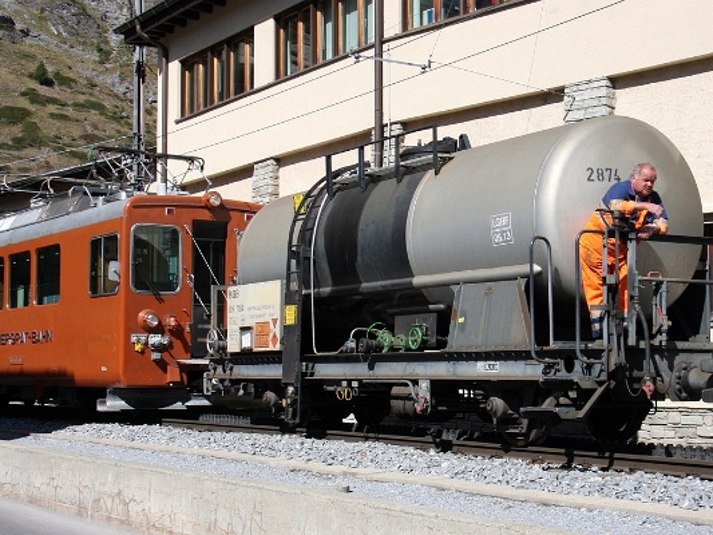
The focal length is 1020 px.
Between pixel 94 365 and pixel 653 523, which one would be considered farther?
pixel 94 365

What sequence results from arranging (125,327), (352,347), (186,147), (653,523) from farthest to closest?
1. (186,147)
2. (125,327)
3. (352,347)
4. (653,523)

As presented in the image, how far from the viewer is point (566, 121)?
1577 centimetres

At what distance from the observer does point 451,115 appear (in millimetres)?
18145

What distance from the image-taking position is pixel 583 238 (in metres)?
8.72

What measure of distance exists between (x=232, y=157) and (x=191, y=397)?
35.5 ft

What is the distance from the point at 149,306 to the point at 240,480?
287 inches

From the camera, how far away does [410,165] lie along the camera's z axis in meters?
10.8

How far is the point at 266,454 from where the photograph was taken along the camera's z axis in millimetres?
10389

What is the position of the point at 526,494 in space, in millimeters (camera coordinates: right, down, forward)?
(1130, 1508, 6783)

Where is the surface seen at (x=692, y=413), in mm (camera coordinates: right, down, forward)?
(4522, 1973, 13762)

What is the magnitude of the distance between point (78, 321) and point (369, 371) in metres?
5.62

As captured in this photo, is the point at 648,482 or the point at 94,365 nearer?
the point at 648,482

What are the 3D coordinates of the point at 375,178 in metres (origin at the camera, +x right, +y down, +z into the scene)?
(0.21, -1.00, 11.45)

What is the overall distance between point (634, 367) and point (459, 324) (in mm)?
1824

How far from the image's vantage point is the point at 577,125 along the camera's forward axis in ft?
30.3

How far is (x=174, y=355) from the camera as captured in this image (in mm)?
14074

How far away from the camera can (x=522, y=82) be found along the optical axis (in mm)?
16641

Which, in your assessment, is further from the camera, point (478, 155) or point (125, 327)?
point (125, 327)

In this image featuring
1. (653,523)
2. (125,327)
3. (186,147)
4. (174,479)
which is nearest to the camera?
(653,523)

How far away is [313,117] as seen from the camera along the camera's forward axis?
21366 millimetres

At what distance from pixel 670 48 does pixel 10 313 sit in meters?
11.0

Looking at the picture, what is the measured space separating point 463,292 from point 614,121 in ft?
6.92
